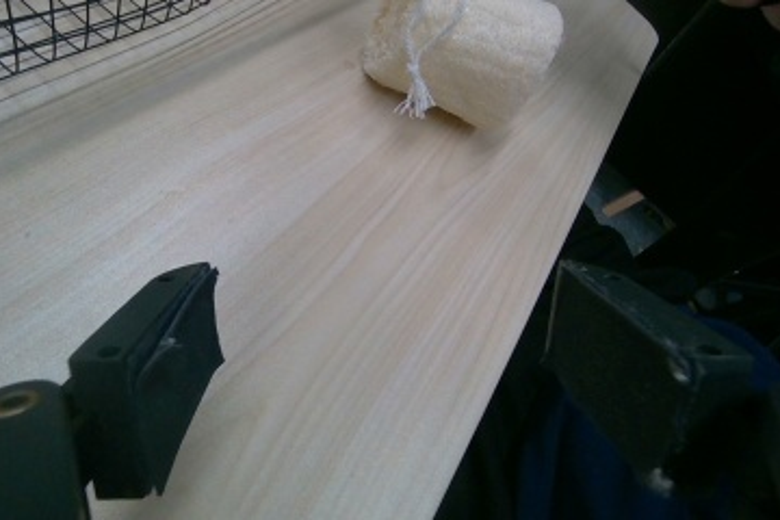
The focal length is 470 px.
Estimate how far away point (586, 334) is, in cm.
8.4
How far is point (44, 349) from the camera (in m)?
0.14
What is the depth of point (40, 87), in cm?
17.0
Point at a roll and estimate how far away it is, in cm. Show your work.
Pixel: (469, 50)
Edges: (362, 65), (549, 65)
Size in pixels = 549 - 362 = 187 px
Physical size ≈ 9.0 cm
Distance = focal length × physical size / size in pixels = 470 × 9.0 / 187 = 22.6 cm
